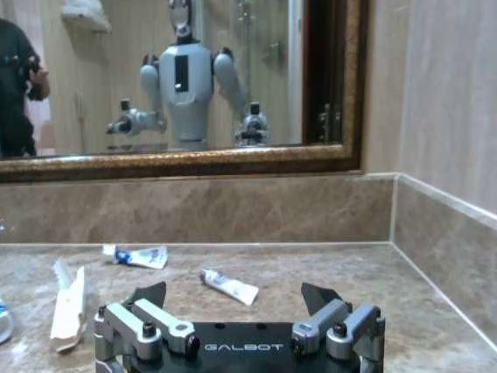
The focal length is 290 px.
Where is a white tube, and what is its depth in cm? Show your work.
Pixel: (230, 287)
Edge pixels: (200, 275), (255, 297)
Size in pixels = √((255 - 200)² + (297 - 275)²) = 59 px
Physical size ≈ 11.2 cm
Depth = focal length · physical size / size in pixels = 290 · 11.2 / 59 = 55.1 cm
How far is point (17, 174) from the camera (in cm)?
71.3
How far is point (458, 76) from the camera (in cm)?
45.4
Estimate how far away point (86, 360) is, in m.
0.403
